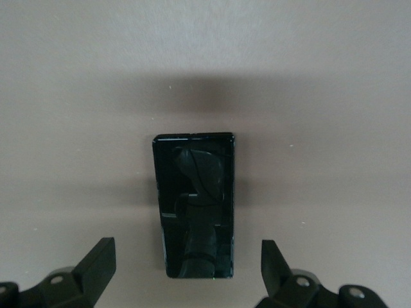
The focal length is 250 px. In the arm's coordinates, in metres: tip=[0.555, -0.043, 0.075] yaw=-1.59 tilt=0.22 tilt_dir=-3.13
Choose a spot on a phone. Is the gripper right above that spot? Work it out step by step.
Phone: pixel (194, 206)
Going straight down, the gripper lands at: (194, 193)
Offset right in the picture ≈ -0.001 m
Offset up in the picture ≈ -0.014 m
Picture right, in the arm's axes = (cos(yaw), sin(yaw)) = (cos(-1.59), sin(-1.59)) = (-0.019, -1.000)
Picture up, in the arm's axes = (-sin(yaw), cos(yaw)) = (1.000, -0.019)
Move = offset right × picture right + offset up × picture up = -0.001 × (-0.019, -1.000) + (-0.014) × (1.000, -0.019) = (-0.014, 0.001) m
New position = tip + move = (0.555, -0.043) + (-0.014, 0.001) = (0.541, -0.042) m
Length of the move = √((-0.014)² + 0.001²) = 0.014 m
Lined up (within 0.02 m)? 0.014 < 0.02, so yes
